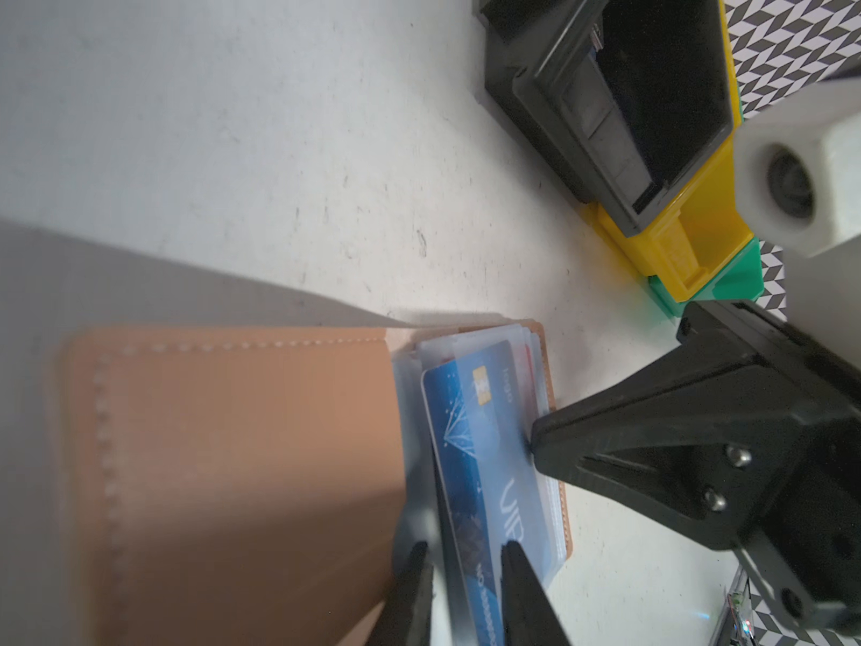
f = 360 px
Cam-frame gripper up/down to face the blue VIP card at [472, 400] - Up.
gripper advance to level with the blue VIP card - 3.7 centimetres.
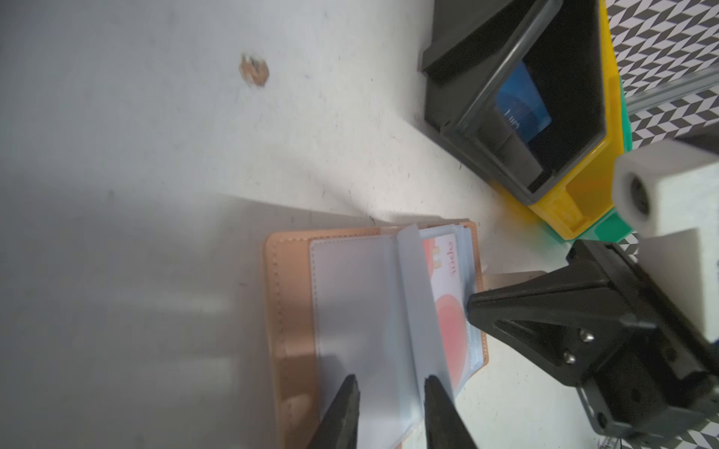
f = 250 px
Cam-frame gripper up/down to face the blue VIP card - Up.
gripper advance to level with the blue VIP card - 12.9 centimetres.
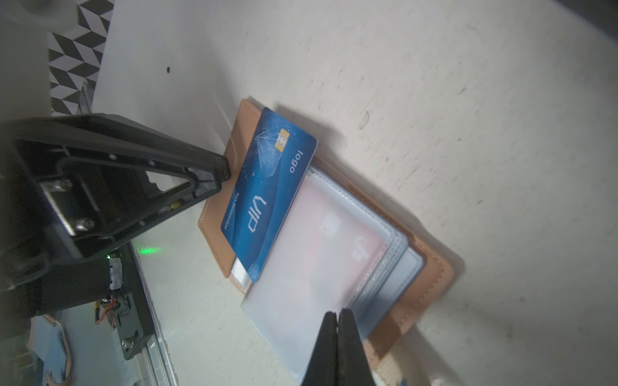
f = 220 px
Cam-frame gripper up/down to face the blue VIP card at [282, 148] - Up.
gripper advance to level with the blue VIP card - 4.8 centimetres.
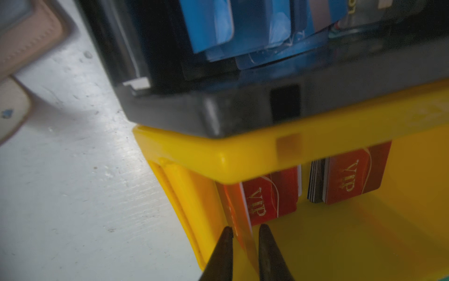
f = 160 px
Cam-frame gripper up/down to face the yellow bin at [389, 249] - Down.
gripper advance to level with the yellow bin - 0.6 centimetres.
